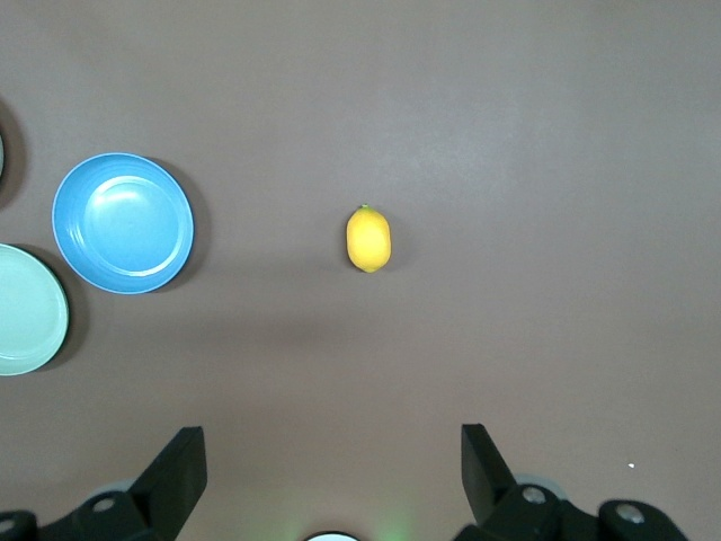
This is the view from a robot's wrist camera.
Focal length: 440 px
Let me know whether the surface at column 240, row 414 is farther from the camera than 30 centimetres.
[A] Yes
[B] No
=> A
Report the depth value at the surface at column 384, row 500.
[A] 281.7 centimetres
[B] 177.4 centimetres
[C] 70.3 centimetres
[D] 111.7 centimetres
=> C
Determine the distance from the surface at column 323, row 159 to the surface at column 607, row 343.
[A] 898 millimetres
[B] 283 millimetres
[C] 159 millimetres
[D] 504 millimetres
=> D
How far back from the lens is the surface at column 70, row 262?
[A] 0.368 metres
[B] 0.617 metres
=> B
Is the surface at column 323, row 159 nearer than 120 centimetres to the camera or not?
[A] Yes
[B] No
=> A
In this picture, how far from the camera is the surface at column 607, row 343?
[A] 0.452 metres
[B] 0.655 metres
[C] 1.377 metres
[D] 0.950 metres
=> B
